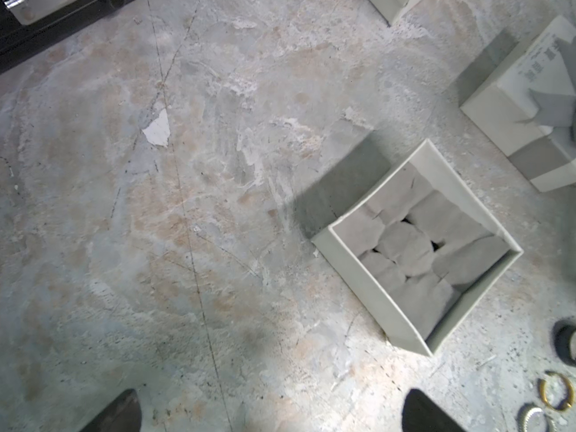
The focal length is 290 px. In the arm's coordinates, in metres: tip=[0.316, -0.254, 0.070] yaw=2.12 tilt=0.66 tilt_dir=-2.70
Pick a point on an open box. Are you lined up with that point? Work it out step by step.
Open box: pixel (379, 301)
Going straight down, the gripper lands at: (261, 357)
Gap right in the picture ≈ 0.057 m
Gap up in the picture ≈ 0.027 m
Picture right, in the arm's axes = (cos(yaw), sin(yaw)) = (cos(2.12), sin(2.12)) = (-0.522, 0.853)
Picture up, in the arm's axes = (-sin(yaw), cos(yaw)) = (-0.853, -0.522)
Move = gap right * picture right + gap up * picture up = 0.057 * (-0.522, 0.853) + 0.027 * (-0.853, -0.522) = (-0.053, 0.035) m
Goal = tip + move = (0.316, -0.254) + (-0.053, 0.035) = (0.263, -0.219) m
Distance to move = sqrt((-0.053)^2 + 0.035^2) = 0.064 m
Lined up (within 0.02 m)? 0.064 >= 0.02, so no
